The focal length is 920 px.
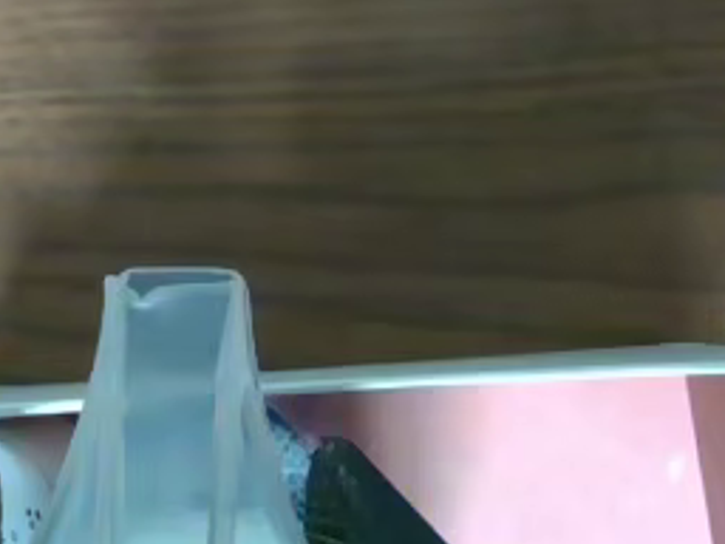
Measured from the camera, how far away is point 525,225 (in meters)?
0.256

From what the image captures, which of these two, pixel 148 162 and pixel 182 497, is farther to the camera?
pixel 148 162

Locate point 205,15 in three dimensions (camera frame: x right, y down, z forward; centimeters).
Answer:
(-4.4, -7.3, 25.4)

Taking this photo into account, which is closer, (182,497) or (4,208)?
(182,497)

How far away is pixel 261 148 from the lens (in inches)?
9.94

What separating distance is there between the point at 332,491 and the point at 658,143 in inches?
7.78

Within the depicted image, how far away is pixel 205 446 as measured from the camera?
95 mm

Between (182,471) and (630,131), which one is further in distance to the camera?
(630,131)

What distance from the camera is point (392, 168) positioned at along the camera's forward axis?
0.255 metres

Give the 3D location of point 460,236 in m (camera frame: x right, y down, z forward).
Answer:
(0.024, -0.010, 0.255)

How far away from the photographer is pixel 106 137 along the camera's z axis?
25.0 cm

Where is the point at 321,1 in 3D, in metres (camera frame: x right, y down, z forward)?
(-0.011, -0.076, 0.257)

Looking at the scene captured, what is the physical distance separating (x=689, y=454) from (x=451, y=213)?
8.1 centimetres

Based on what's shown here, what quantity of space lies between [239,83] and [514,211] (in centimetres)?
8.1

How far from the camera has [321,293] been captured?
251 millimetres

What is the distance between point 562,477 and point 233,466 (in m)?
0.171

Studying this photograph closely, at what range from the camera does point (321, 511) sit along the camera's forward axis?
0.091 metres

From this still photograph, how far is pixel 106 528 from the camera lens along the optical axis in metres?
0.087

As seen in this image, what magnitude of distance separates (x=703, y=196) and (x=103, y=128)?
0.159 m

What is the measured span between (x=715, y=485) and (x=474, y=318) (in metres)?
0.066

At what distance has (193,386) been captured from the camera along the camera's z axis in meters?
0.098
